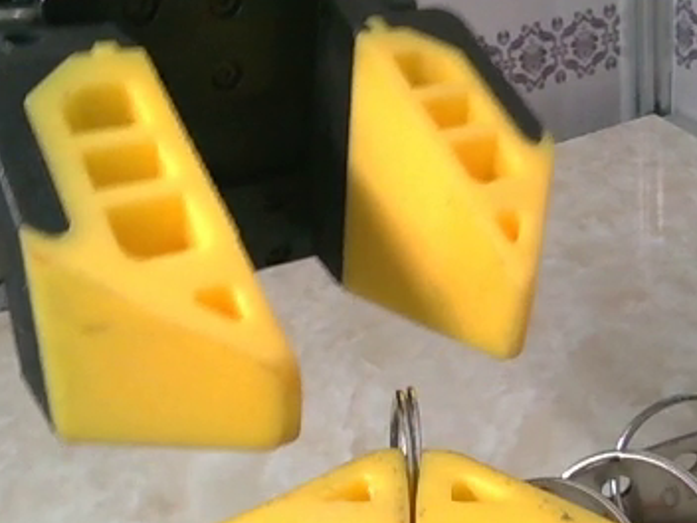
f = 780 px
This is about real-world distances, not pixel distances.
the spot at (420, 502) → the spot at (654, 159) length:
26.1 in.
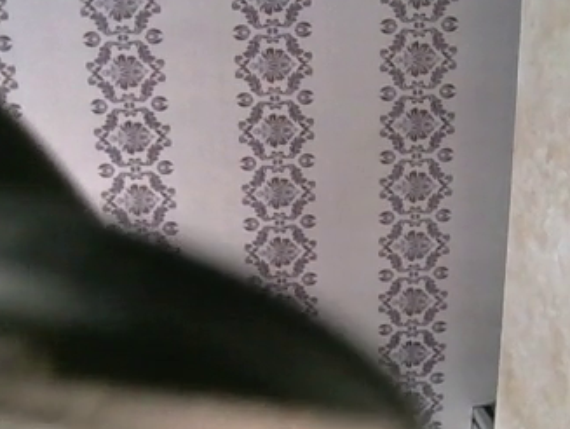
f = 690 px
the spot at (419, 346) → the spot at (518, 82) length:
11.1 in.
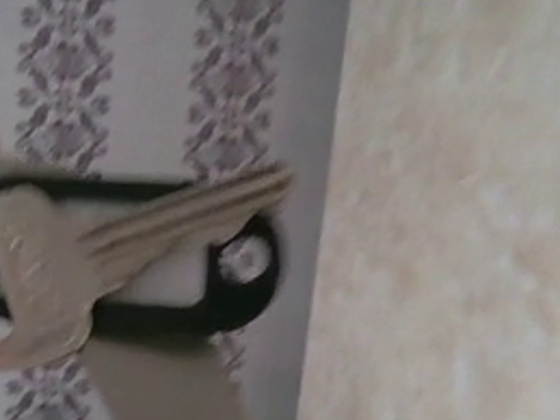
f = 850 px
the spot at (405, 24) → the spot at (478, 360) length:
9.0 in.
